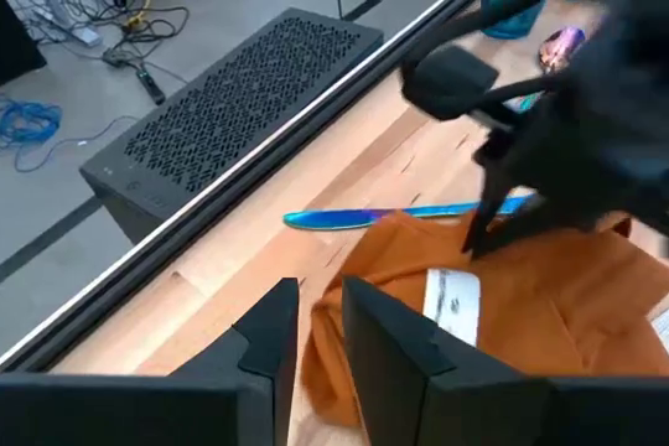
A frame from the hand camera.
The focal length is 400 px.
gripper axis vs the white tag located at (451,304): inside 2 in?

no

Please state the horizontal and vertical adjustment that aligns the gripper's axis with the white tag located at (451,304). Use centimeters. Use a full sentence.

Aligning the claw with the white tag located at (451,304) in the tool frame takes 9.8 cm to the right and 8.1 cm down.

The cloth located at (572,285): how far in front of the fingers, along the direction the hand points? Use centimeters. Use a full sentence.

The gripper's remaining advance to be level with the cloth located at (572,285) is 14.0 cm.

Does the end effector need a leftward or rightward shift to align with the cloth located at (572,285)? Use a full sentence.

Compared with the jaws, the cloth located at (572,285) is off to the right.

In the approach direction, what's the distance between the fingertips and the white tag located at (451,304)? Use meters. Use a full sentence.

In the pointing direction, the distance still to close between the jaws and the white tag located at (451,304) is 0.132 m.

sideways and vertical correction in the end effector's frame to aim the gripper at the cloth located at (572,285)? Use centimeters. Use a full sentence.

To line the gripper up with the cloth located at (572,285) in its own frame, it should move 18.1 cm to the right and 7.2 cm down.

